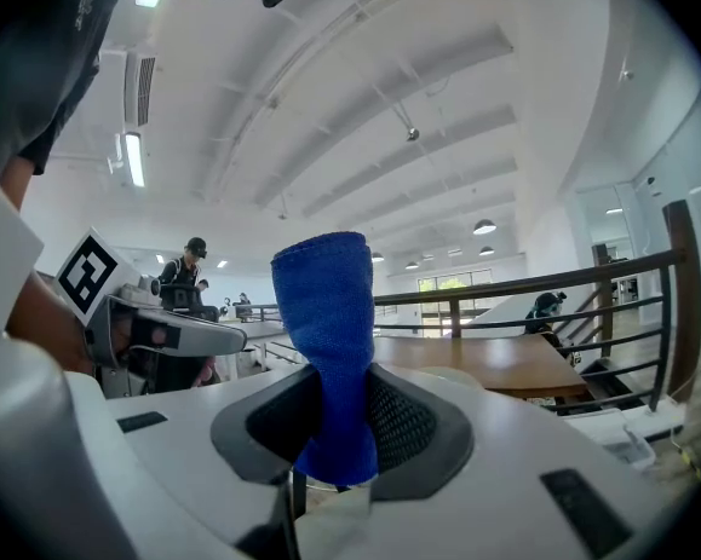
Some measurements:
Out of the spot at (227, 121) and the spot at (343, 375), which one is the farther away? The spot at (227, 121).
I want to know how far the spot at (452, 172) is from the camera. 11.9ft.
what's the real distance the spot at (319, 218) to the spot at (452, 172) 12.9ft.
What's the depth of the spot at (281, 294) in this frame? 0.3ft.
